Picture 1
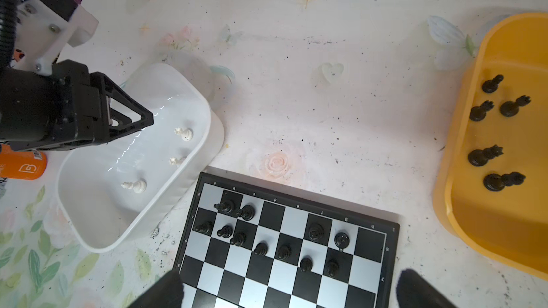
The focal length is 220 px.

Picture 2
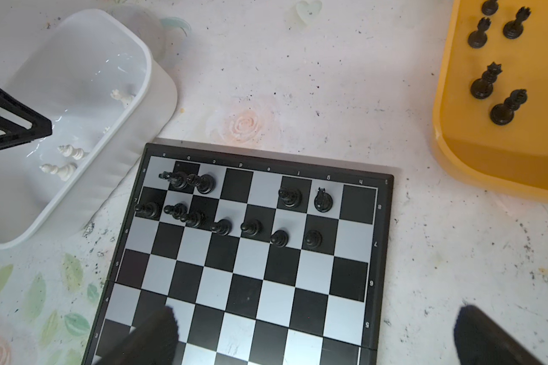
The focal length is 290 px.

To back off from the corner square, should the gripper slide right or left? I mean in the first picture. Left
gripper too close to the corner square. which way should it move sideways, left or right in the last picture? Left
